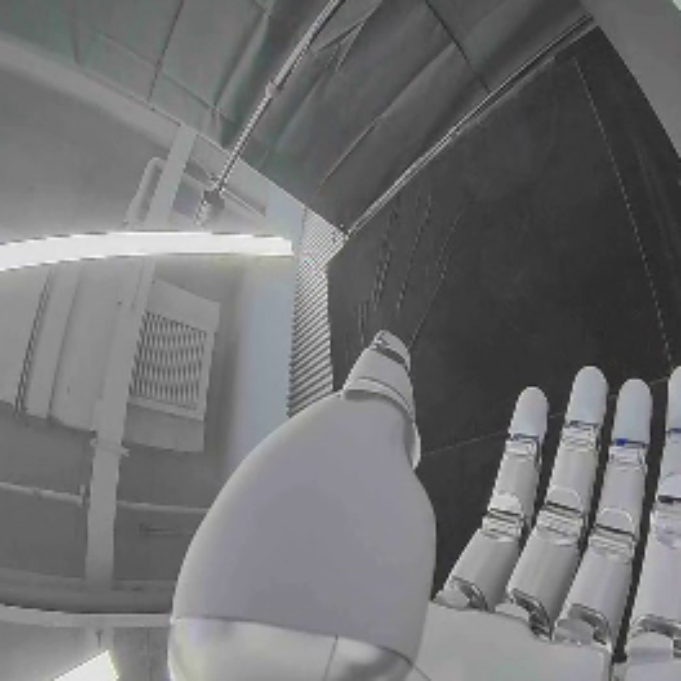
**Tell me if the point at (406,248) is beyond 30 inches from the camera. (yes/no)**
yes

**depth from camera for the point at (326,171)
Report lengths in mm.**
1300 millimetres

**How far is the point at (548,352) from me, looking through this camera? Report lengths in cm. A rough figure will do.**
71 centimetres

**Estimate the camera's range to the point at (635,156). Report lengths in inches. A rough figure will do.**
23 inches

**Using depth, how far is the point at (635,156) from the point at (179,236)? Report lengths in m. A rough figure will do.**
1.61 metres

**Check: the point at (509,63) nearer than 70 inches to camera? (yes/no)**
yes

